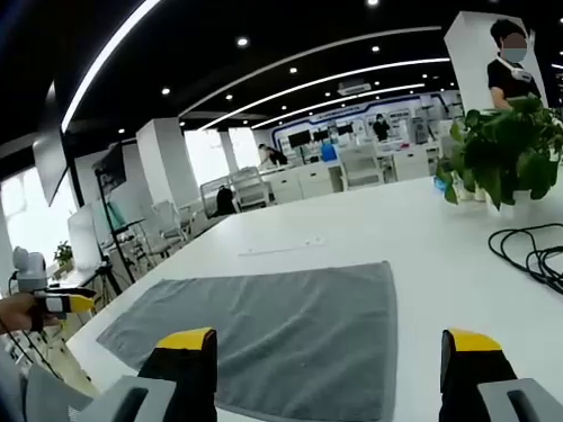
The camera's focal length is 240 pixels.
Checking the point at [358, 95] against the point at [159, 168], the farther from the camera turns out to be the point at [358, 95].
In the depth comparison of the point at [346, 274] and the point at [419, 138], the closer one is the point at [346, 274].
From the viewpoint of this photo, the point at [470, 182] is 0.4 m away.
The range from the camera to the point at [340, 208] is 0.9 m.
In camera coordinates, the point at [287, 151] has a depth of 6.4 m.
